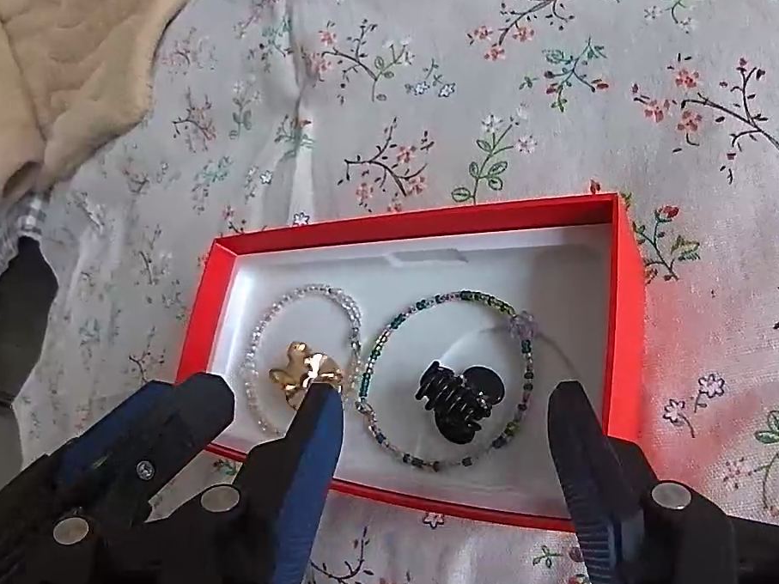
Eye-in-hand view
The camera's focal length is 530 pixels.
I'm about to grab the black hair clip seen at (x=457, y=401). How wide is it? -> Measured across, the black hair clip seen at (x=457, y=401) comes to 0.023 m.
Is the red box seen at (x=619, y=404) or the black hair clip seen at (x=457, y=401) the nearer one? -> Of the black hair clip seen at (x=457, y=401) and the red box seen at (x=619, y=404), the one nearer the lens is the red box.
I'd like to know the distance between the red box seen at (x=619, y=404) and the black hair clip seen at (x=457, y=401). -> A straight line from the red box seen at (x=619, y=404) to the black hair clip seen at (x=457, y=401) would be 0.049 m long.
